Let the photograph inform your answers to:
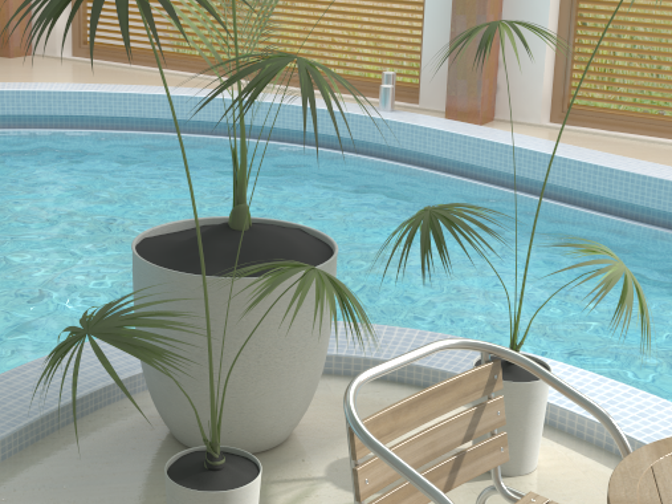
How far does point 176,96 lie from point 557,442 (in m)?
6.13

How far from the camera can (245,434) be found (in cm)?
371

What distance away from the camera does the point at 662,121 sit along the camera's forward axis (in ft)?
29.3

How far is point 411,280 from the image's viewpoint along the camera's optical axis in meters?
6.31

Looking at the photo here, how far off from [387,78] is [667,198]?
2835 millimetres

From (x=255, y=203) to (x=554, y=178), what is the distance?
2.02 m

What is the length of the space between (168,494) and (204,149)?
6.30m

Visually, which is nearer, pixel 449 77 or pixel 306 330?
pixel 306 330

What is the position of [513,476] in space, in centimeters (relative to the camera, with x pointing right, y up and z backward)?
(56, -70, -375)

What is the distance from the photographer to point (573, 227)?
24.3ft

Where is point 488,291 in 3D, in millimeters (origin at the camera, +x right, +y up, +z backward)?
(799, -202, -6199)

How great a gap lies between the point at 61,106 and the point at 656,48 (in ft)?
31.1

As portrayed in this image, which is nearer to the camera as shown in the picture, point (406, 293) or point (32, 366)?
point (32, 366)

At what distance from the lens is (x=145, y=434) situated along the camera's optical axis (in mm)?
3917

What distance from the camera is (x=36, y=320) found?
5.54 meters

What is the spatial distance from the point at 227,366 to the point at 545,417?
1.20m

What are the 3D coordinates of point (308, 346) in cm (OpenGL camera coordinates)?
(-9, -29, -367)

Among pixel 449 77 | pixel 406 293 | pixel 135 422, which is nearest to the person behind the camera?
pixel 135 422

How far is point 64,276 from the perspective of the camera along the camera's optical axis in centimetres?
614

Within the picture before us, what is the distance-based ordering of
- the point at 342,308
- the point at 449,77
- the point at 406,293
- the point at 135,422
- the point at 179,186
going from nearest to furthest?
the point at 342,308
the point at 135,422
the point at 406,293
the point at 179,186
the point at 449,77

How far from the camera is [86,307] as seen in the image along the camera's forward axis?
5.73 meters

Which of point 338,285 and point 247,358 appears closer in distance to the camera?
point 338,285

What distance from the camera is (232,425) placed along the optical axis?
367cm
